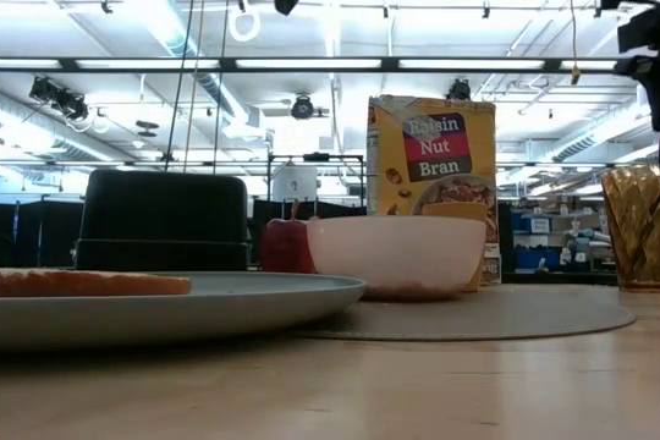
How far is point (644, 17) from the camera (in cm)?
43.1
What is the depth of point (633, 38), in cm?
44.8
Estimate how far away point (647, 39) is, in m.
0.435
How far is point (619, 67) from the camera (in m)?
0.531
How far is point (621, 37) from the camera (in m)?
0.464
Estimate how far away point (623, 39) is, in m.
0.461
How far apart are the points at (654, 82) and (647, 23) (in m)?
0.093
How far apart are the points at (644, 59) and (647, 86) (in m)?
0.033
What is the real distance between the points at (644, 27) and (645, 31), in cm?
0.4
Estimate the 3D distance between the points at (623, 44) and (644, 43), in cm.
2.8
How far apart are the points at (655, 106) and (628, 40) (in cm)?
9.5
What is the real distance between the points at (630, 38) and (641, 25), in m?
0.019
